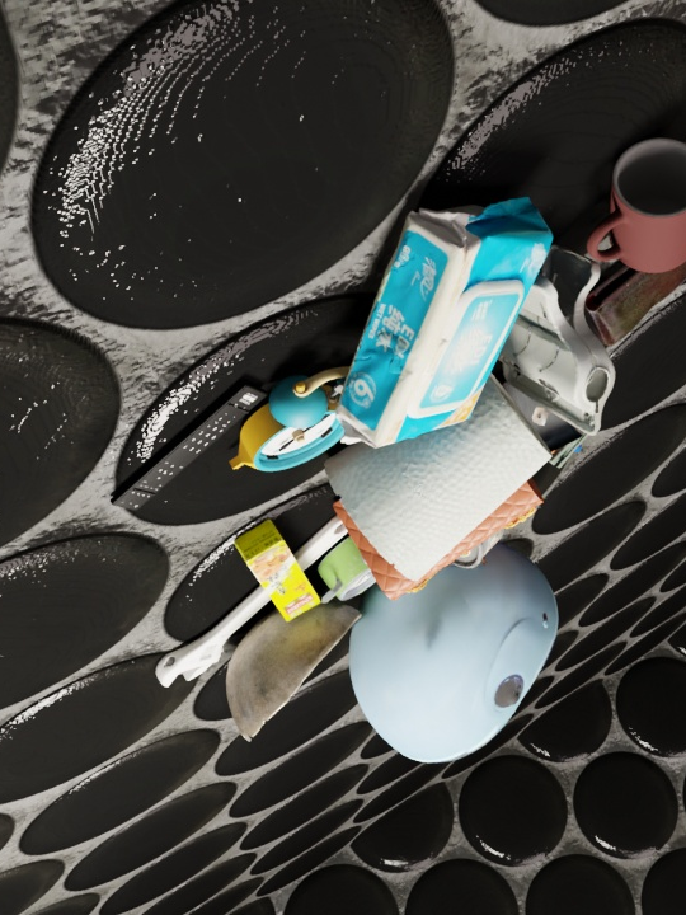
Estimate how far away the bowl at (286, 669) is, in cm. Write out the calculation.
Opposite edges: (350, 605), (239, 733)
Real size: about 18.0 cm
Size in pixels = sqrt((350 - 239)^2 + (733 - 605)^2) = 169 px
Focal length: about 1170 px
Depth = focal length * real size / size in pixels = 1170 * 18.0 / 169 = 124.6 cm
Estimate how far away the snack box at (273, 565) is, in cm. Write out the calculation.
Opposite edges: (250, 528), (303, 613)
Real size: about 9.7 cm
Size in pixels = sqrt((303 - 250)^2 + (613 - 528)^2) = 100 px
Depth = focal length * real size / size in pixels = 1170 * 9.7 / 100 = 113.5 cm
